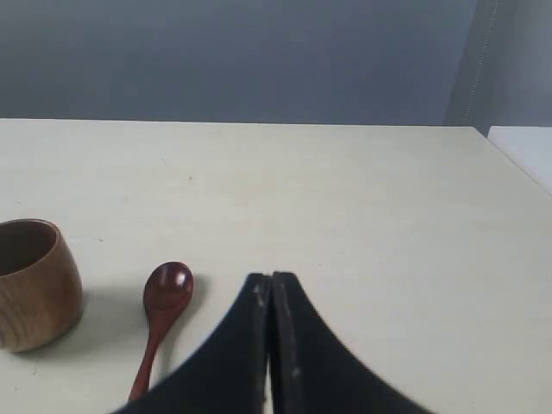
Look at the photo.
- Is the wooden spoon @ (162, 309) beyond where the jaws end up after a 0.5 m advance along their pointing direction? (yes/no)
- No.
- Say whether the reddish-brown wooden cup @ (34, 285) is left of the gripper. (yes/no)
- Yes.
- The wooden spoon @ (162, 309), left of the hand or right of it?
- Left.
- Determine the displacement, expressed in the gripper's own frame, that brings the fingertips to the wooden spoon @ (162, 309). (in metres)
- Left by 0.087 m, down by 0.137 m, forward by 0.186 m.
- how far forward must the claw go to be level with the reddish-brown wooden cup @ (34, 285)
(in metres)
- 0.143 m.
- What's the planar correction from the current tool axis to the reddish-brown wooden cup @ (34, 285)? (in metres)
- Left by 0.157 m, down by 0.087 m.
